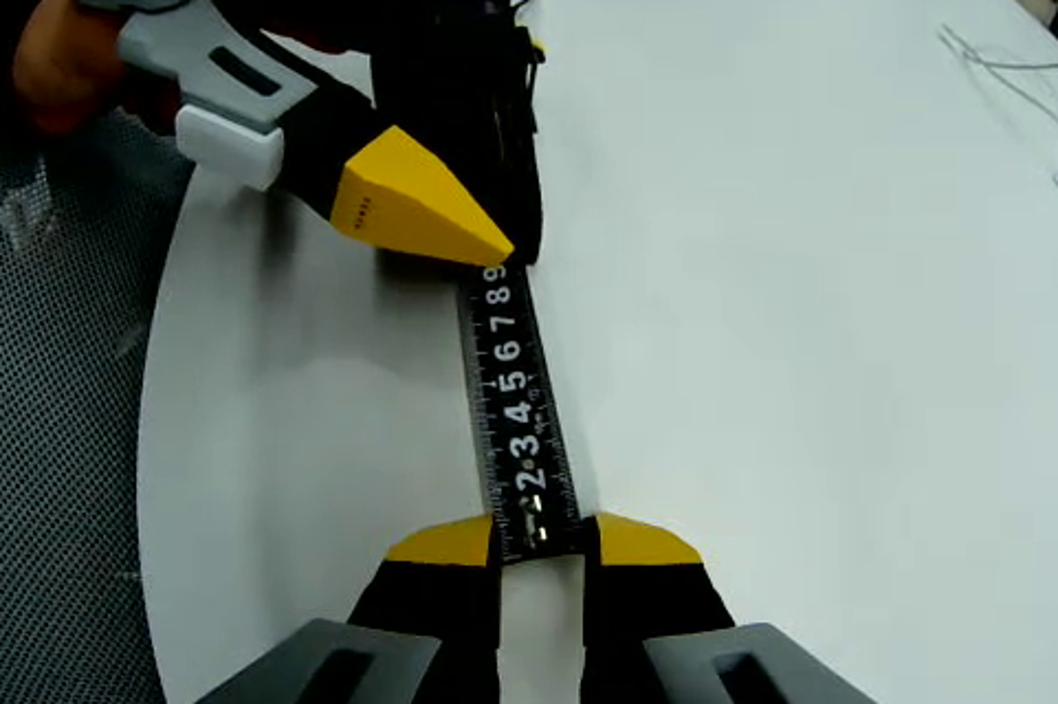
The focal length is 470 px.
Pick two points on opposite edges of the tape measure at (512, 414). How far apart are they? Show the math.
True size ≈ 2.1 cm
Endpoints: (474, 423), (553, 405)
Apparent size = √((553 - 474)² + (423 - 405)²) = 81 px
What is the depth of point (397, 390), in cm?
14.5
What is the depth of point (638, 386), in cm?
14.0
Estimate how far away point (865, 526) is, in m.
0.109
